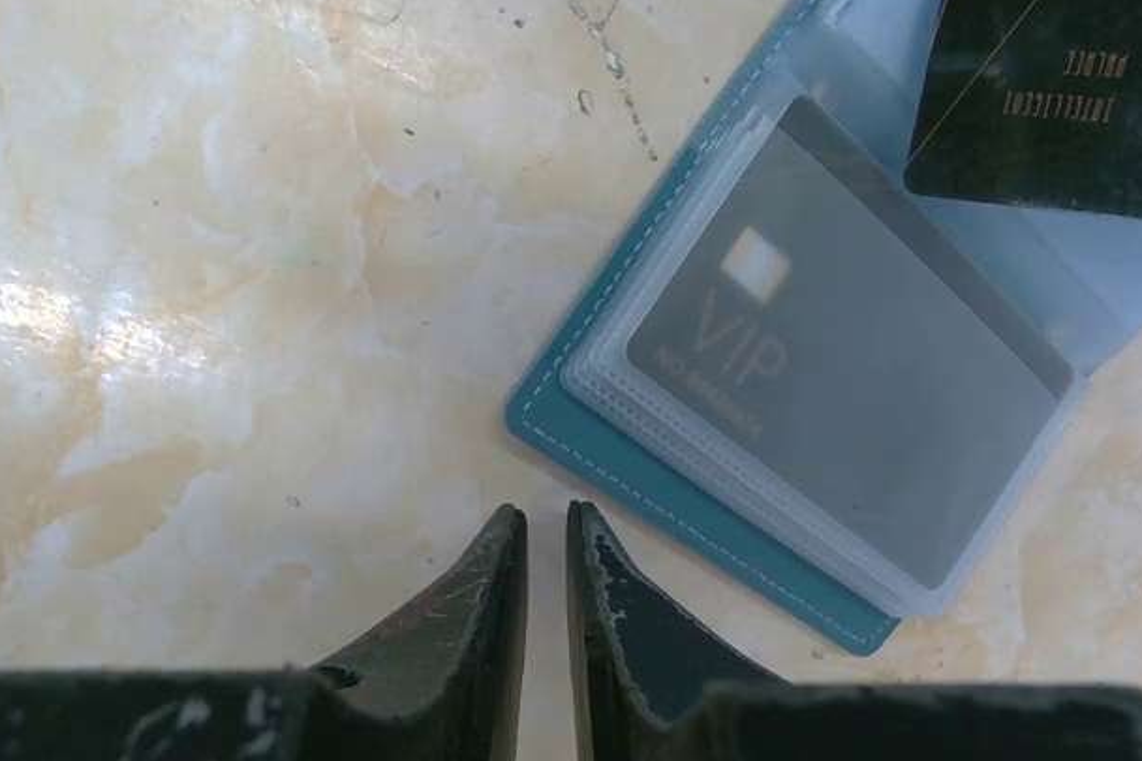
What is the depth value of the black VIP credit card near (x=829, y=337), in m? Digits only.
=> 0.142
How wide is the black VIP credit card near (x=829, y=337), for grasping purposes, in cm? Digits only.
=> 5.2
